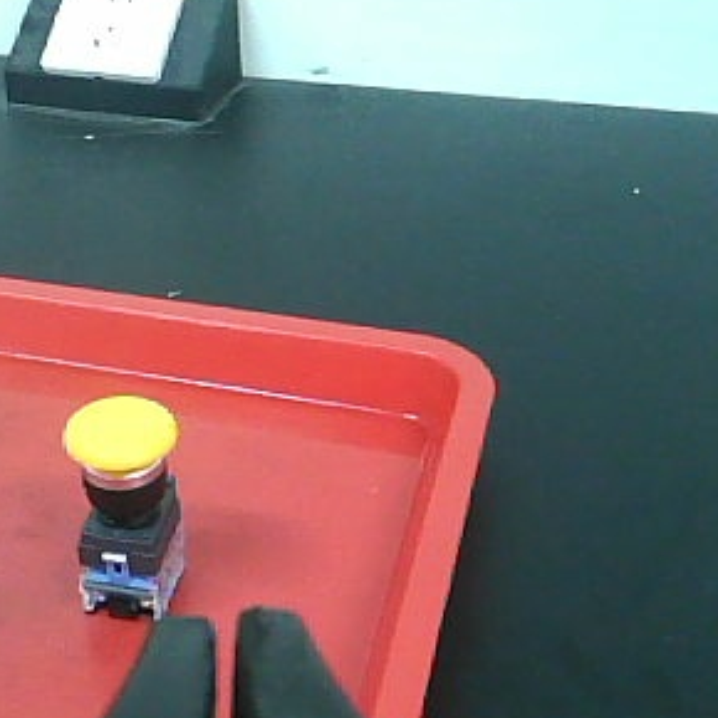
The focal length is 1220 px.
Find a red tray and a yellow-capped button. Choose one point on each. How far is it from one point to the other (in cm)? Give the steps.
Red tray: pixel (330, 449), depth ≈ 52.5 cm
Yellow-capped button: pixel (115, 436), depth ≈ 41.2 cm
Difference in the image plane ≈ 8.3 cm
Depth difference = 52.5 - 41.2 = 11.3 cm
Straight-line distance = √(difference in the image plane² + depth difference²) = √(8.3² + 11.3²) = 14.0 cm
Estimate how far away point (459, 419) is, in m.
0.49
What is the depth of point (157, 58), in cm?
82.5
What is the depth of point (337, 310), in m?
0.62
